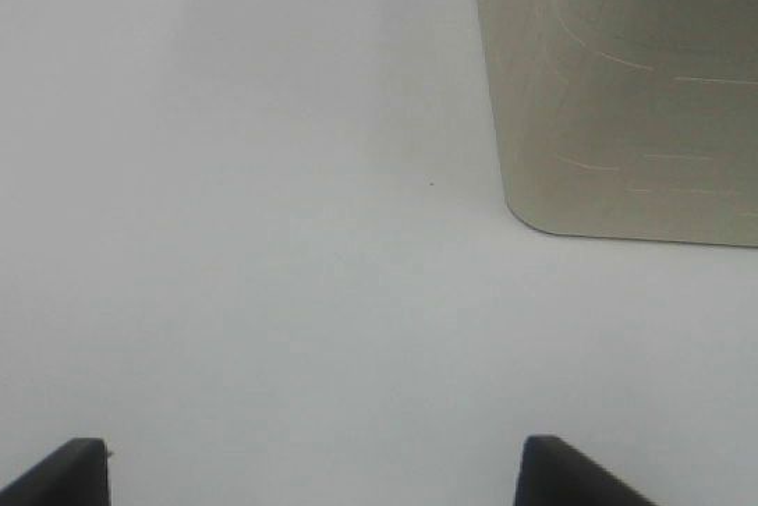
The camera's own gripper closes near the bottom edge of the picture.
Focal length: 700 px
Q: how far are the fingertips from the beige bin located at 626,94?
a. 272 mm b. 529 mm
a.
